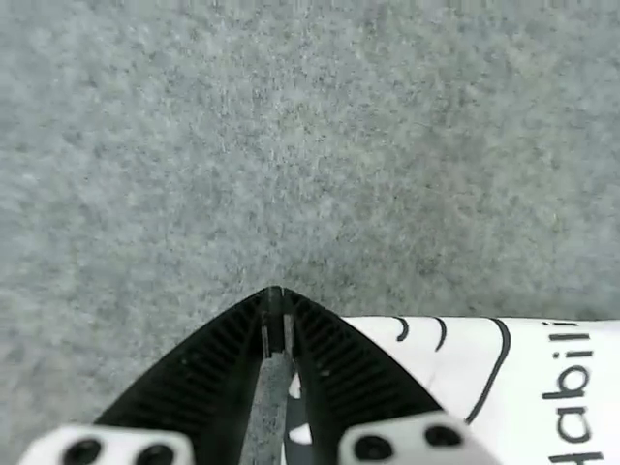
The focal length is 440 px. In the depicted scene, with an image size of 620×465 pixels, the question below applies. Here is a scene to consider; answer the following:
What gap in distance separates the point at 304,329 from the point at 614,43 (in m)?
0.216

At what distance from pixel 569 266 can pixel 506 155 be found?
54 mm

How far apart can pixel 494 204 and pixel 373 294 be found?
0.065m

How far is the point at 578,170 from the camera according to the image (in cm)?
19.7

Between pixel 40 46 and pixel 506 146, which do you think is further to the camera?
pixel 506 146

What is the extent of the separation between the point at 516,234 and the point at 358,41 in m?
0.104

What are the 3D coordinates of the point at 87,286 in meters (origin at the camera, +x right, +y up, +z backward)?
(-0.071, -0.020, -0.149)

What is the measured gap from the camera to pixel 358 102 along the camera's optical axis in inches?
7.10

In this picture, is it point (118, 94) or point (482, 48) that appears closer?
point (118, 94)

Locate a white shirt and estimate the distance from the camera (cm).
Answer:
[483,387], 15.0 cm

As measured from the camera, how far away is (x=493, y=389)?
150 millimetres

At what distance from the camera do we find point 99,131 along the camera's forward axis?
0.157 metres

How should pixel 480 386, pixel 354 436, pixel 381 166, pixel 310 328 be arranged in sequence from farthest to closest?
pixel 381 166, pixel 480 386, pixel 310 328, pixel 354 436

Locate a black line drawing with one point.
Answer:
(465, 359)

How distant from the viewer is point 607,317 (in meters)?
0.190

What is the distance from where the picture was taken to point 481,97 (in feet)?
0.630

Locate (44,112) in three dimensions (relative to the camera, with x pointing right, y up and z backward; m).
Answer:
(-0.088, 0.040, -0.154)

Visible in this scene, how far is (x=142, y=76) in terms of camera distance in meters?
0.163

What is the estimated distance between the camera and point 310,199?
0.171m
